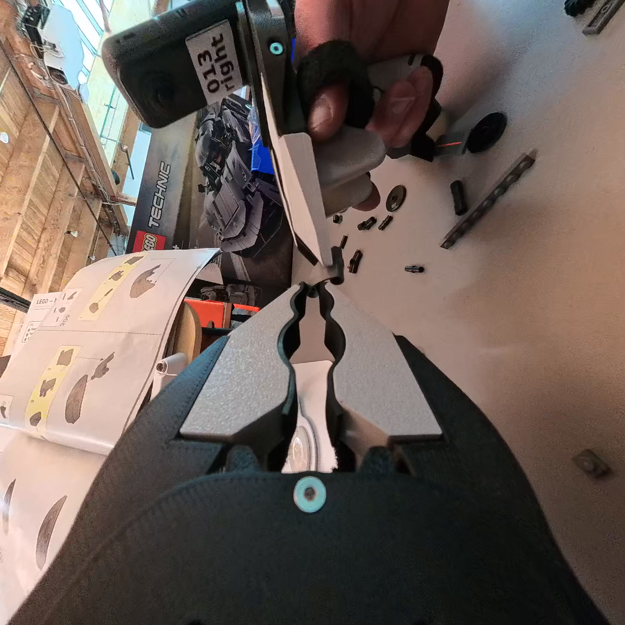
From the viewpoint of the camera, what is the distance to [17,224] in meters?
3.469

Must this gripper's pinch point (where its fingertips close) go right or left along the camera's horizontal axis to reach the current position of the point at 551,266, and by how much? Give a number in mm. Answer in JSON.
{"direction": "right", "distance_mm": 120}

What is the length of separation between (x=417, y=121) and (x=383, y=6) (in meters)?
0.059

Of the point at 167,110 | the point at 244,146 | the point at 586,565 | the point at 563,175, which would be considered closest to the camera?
the point at 586,565

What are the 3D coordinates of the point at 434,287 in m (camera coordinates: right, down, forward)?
(0.091, -0.019, 0.195)

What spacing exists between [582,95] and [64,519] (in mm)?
436

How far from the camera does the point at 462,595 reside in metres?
0.038

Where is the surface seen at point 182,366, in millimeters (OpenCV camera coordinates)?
(-126, 53, 254)

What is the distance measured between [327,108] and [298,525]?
157 millimetres

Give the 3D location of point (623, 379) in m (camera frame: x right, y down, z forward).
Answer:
(0.125, 0.027, 0.105)

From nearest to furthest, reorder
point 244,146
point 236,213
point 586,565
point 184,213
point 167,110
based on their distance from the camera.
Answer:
point 586,565 < point 167,110 < point 184,213 < point 236,213 < point 244,146

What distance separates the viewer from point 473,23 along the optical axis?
0.197 metres

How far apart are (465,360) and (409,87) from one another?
0.556 feet

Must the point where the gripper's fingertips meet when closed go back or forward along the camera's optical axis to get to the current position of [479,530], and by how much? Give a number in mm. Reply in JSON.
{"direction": "back", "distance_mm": 107}

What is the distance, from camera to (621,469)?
10.2 centimetres

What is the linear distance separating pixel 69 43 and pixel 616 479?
491.5 centimetres

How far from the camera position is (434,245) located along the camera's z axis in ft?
0.661

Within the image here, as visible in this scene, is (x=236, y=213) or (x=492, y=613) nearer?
(x=492, y=613)

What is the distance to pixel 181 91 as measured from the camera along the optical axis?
17.3cm

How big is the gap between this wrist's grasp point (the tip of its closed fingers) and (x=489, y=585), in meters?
0.128

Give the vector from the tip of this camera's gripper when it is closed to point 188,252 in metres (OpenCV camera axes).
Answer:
(-0.162, -0.062, 0.190)

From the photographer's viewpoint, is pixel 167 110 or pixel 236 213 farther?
pixel 236 213

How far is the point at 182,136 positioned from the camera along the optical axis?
0.457m

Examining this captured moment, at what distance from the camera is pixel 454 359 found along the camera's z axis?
0.172 m

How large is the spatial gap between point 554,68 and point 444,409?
7.91 inches

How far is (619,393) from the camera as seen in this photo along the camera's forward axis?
106 mm
